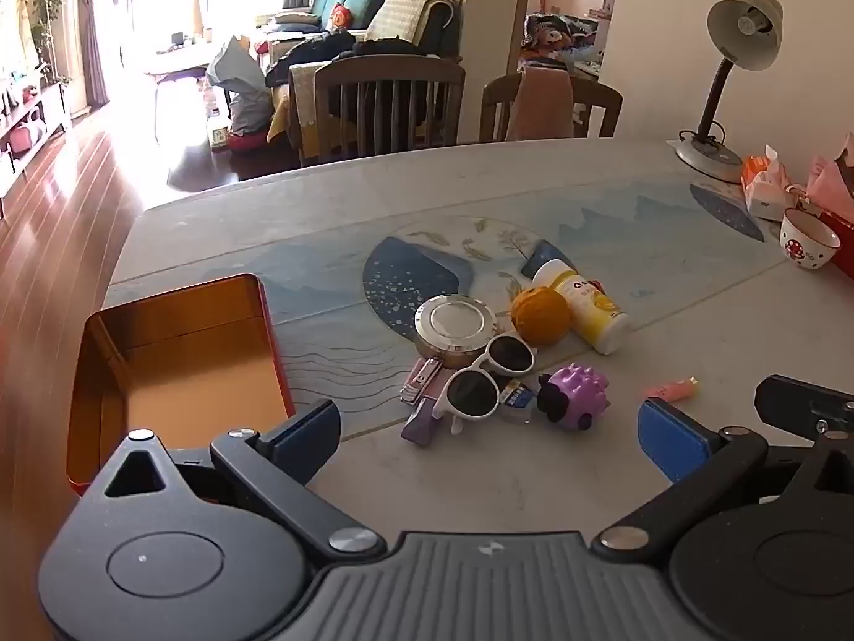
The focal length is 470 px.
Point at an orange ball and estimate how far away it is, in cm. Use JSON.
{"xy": [540, 315], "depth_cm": 41.6}
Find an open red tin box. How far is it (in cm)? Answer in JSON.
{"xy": [179, 369], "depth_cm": 35.2}
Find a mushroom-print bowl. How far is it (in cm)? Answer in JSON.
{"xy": [807, 239], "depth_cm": 58.0}
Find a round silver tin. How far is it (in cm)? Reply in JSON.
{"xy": [456, 326], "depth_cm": 41.5}
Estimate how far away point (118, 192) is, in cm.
195.6
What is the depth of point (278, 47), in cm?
218.9
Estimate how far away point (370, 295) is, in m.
0.468
